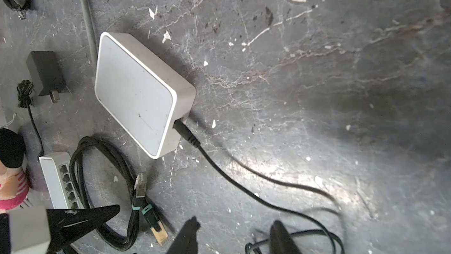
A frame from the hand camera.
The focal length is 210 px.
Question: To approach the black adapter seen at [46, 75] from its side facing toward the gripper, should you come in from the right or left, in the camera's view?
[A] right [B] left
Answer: A

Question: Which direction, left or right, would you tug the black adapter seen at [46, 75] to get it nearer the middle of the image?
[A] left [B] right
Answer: B

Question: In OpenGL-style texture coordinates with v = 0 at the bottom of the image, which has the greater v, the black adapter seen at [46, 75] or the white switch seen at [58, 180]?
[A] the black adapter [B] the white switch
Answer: A

